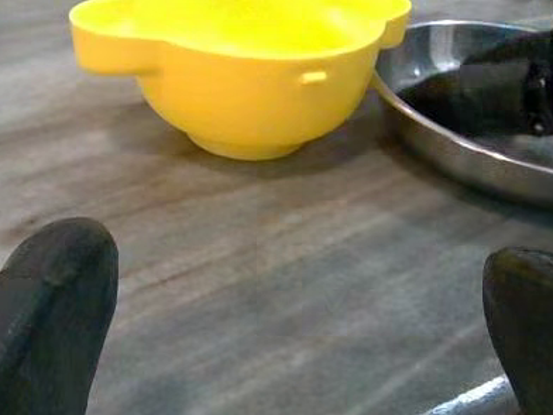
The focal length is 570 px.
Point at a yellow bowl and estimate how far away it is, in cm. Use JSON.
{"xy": [241, 54], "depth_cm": 19.4}
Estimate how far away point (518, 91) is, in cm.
22.4
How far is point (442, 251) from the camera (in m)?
0.211
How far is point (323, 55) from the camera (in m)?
0.197
